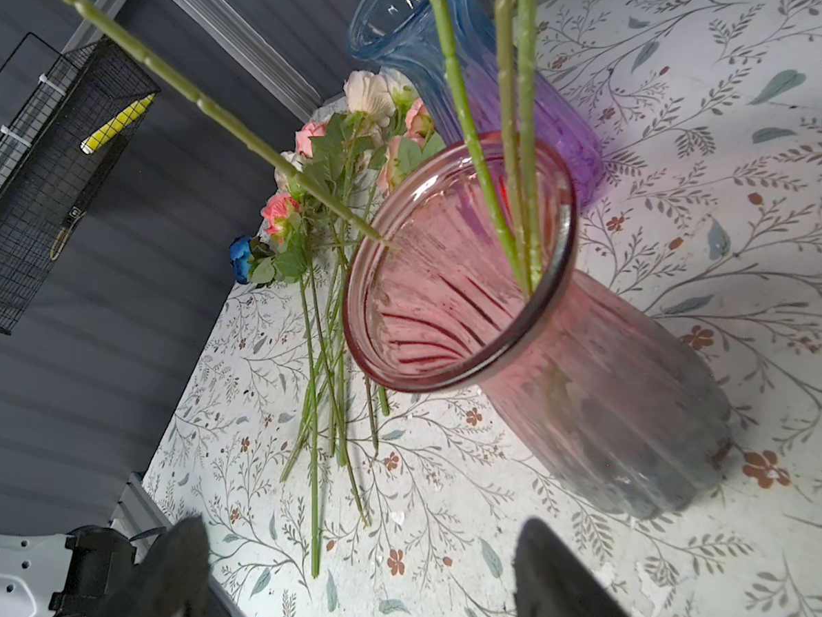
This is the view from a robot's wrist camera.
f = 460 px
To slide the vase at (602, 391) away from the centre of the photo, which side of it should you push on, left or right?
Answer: left
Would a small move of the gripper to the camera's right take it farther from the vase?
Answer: no
